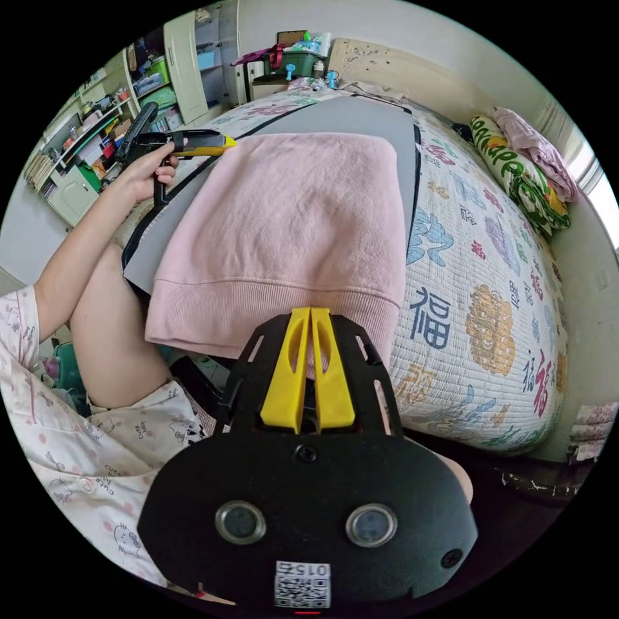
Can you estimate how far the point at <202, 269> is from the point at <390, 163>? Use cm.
approximately 33.6 cm

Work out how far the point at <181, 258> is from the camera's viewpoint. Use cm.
approximately 24.7 cm

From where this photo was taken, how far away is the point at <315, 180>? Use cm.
approximately 21.5 cm

